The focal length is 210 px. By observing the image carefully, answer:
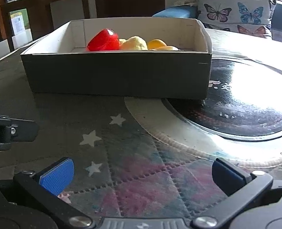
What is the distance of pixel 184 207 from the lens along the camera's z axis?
0.167 meters

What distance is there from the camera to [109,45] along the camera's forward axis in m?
0.274

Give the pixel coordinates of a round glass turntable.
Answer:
[237, 104]

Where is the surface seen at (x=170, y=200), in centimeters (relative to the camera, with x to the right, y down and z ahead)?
(2.5, 7.5, 17.4)

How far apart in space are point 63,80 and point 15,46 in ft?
11.630

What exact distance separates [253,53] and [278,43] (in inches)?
6.58

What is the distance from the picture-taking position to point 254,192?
2.83 inches

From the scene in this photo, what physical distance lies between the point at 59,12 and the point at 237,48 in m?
2.731

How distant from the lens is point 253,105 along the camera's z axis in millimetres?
282

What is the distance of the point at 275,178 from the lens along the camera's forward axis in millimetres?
178

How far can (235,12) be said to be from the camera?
1.371 m

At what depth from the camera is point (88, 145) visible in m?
0.231

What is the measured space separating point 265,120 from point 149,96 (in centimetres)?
16.5

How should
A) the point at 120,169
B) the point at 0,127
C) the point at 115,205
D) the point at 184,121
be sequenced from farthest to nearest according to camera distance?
the point at 184,121 → the point at 120,169 → the point at 115,205 → the point at 0,127

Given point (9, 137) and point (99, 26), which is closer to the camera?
point (9, 137)

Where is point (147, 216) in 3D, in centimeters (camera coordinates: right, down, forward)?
(0.5, 8.5, 16.3)

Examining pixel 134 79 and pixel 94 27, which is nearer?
pixel 134 79

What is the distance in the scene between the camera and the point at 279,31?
143.5 centimetres
